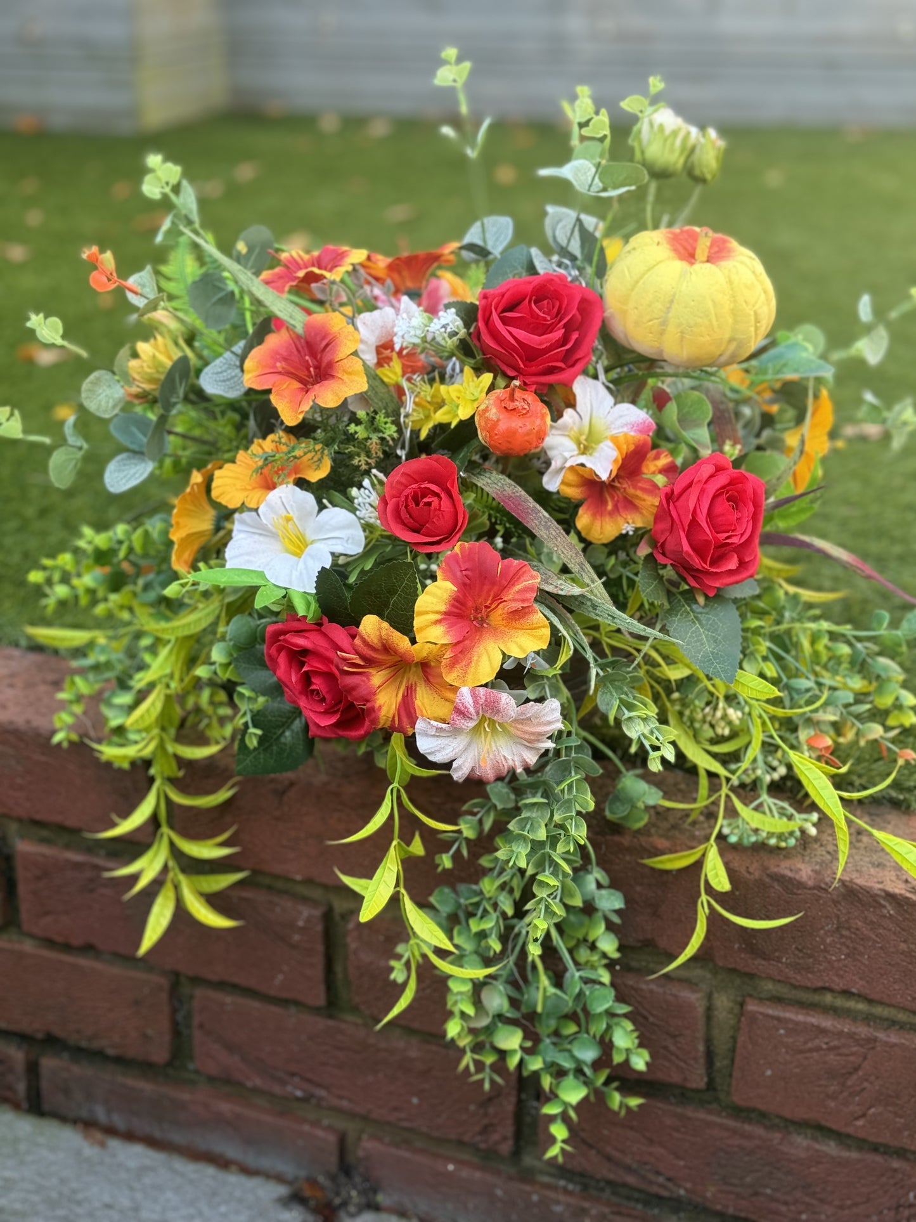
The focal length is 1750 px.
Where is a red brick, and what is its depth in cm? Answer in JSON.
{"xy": [648, 1000], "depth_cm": 110.8}
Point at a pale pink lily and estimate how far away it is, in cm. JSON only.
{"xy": [489, 735], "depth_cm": 93.2}
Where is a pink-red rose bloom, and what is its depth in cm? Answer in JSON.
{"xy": [710, 524], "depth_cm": 94.1}
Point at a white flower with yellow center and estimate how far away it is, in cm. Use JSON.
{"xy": [292, 538], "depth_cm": 97.4}
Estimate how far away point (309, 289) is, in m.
1.064
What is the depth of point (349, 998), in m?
1.204
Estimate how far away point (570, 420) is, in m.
0.979
